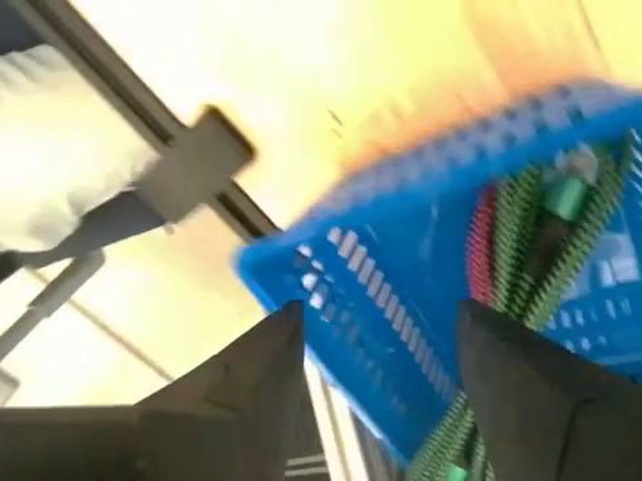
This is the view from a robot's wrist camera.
Range to pixel [46, 418] (cm)? 3.5 cm
Distance from camera to pixel [343, 86]: does it exceed 6 cm? yes
Estimate depth: pixel [47, 189]. In cm, please. 50.8 cm
How much is the distance from pixel [538, 207] to pixel [343, 86] (cm)? 7.4 cm
Let me know the depth of pixel [159, 324]. In cm, please. 183.7 cm
What depth does the camera see pixel [545, 430] at (cm)? 6.7 cm
